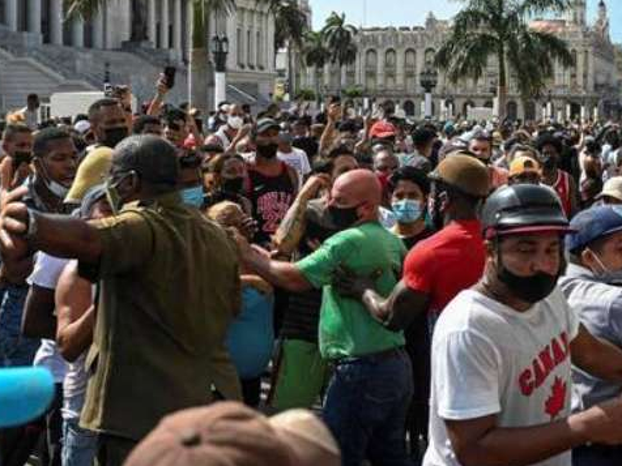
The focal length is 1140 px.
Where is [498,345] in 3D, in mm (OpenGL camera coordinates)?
(597, -357, -3686)

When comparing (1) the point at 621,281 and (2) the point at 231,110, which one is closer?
(1) the point at 621,281

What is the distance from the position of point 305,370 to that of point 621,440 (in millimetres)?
2969

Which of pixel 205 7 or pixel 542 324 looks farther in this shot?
pixel 205 7

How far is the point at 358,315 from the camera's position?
5.52m

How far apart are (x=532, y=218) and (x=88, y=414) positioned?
1731 mm

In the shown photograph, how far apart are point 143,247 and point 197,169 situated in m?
3.05

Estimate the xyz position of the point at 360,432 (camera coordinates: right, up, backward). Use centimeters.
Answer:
(23, -96, -557)

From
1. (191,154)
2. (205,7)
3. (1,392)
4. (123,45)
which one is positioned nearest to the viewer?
(1,392)

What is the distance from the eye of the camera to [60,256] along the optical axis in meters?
3.73

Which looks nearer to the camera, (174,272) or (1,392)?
(1,392)

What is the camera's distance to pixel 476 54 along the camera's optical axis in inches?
1512

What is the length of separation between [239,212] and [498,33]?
110 ft

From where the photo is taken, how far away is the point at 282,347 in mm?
6543

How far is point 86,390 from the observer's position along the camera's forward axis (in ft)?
14.5

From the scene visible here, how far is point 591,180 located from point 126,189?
27.1 ft

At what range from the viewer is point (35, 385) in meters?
2.29

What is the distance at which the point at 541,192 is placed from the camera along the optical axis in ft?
12.5

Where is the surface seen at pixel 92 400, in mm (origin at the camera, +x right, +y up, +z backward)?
(-793, -604, -4165)

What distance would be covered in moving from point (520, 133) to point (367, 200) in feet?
40.6

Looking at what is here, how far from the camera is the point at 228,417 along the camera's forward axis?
1904 millimetres

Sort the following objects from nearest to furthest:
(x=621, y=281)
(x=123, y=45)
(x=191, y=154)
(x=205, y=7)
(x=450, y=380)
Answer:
(x=450, y=380), (x=621, y=281), (x=191, y=154), (x=205, y=7), (x=123, y=45)

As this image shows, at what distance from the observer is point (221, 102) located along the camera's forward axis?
32.0m
